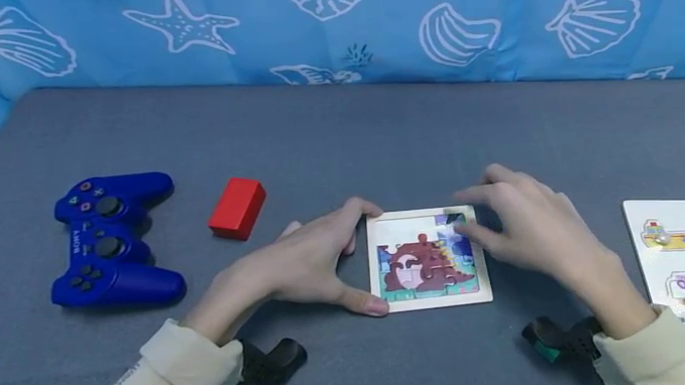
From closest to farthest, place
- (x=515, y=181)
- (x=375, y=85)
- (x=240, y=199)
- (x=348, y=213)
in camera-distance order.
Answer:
(x=515, y=181) < (x=348, y=213) < (x=240, y=199) < (x=375, y=85)

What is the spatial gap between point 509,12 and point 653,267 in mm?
323

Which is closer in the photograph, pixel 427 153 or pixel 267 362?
pixel 267 362

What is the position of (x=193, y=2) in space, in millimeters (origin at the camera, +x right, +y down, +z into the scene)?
(-146, -212, 508)

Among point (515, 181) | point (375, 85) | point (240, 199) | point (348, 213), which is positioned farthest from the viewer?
point (375, 85)

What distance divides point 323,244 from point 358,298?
0.063m

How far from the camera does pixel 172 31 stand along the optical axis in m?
0.544

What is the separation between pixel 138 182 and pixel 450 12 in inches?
14.18

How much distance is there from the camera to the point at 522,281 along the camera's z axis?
1.396 feet

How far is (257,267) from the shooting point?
387mm

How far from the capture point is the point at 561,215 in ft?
1.137

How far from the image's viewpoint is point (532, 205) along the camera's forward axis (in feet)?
1.165

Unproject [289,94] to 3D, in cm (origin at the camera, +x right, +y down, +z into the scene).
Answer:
(-6.3, -13.6, 61.2)

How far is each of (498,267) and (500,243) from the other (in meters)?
0.067

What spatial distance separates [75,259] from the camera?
1.547 feet

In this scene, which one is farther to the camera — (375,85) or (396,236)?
(375,85)

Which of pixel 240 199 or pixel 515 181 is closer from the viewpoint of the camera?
pixel 515 181

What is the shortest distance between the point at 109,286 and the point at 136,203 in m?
0.089

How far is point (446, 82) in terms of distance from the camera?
23.05 inches

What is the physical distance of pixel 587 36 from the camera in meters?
0.486

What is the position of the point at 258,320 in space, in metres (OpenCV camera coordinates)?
(-0.070, 0.124, 0.450)

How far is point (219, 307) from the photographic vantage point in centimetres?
36.4

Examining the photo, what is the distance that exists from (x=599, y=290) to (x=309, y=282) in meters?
0.220
